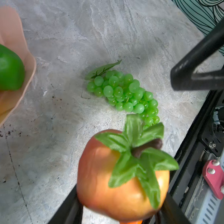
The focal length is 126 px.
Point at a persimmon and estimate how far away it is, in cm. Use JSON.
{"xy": [122, 174], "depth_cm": 5.9}
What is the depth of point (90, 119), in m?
0.26
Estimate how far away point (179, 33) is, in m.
0.42
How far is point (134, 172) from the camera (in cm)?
6.1
